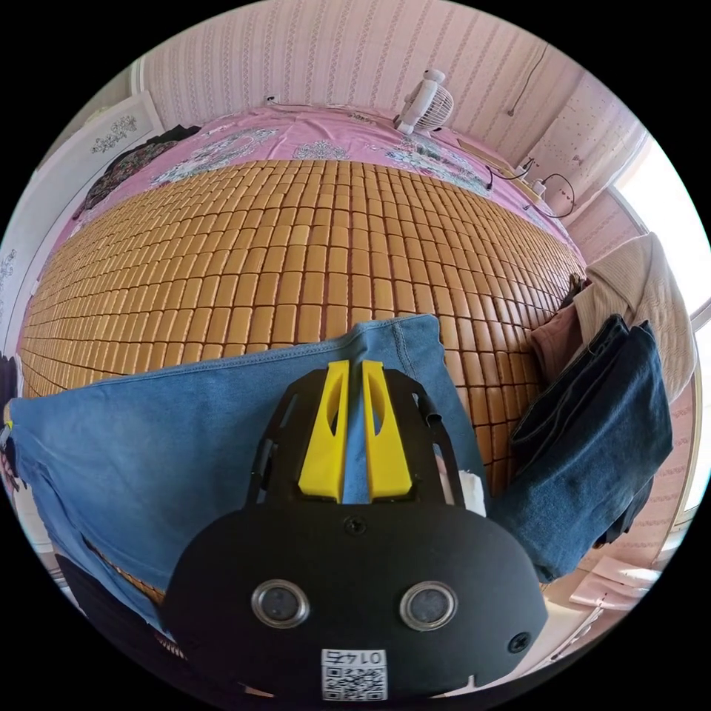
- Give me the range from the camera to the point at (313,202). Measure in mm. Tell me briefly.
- The camera is 203 mm from the point at (313,202).
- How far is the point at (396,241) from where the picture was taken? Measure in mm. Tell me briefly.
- Looks like 202 mm.
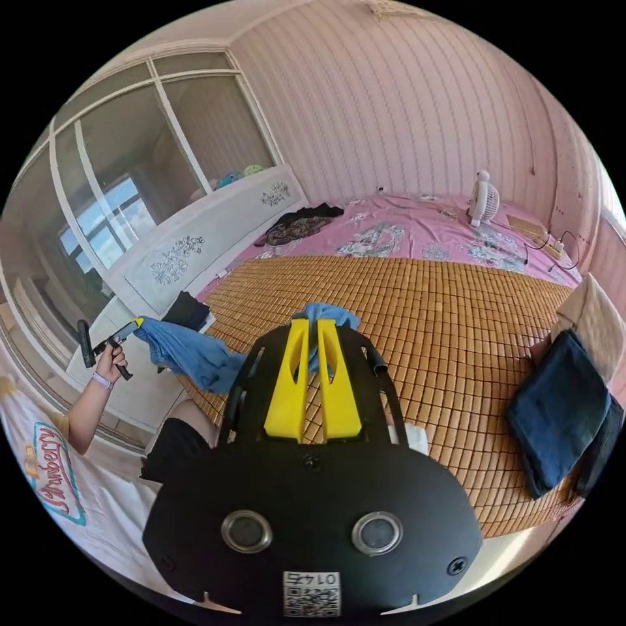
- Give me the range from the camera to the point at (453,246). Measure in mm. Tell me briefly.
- The camera is 547 mm from the point at (453,246).
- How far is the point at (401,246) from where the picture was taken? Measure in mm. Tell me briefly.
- Looks like 640 mm.
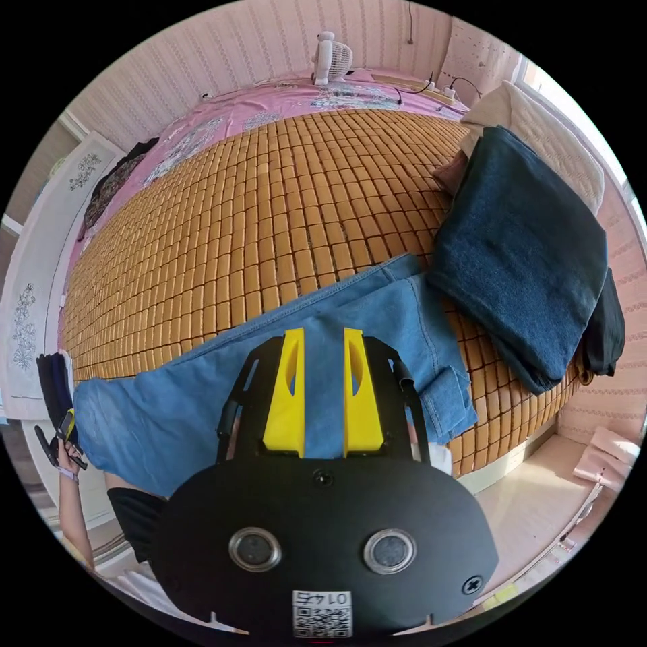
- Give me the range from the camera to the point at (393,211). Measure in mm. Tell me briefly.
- The camera is 199 mm from the point at (393,211).
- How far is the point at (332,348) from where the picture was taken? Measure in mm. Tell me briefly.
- Looks like 176 mm.
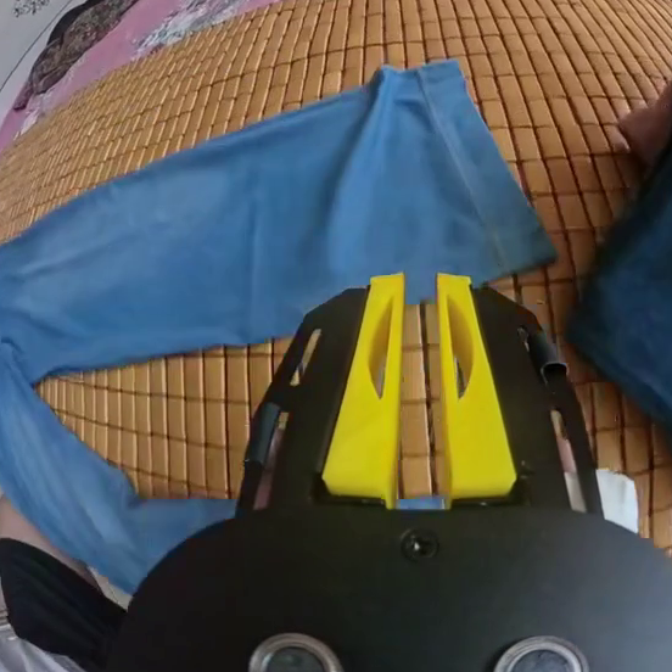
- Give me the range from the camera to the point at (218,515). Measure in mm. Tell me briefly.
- The camera is 237 mm from the point at (218,515).
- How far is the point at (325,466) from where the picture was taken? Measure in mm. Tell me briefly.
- Looks like 68 mm.
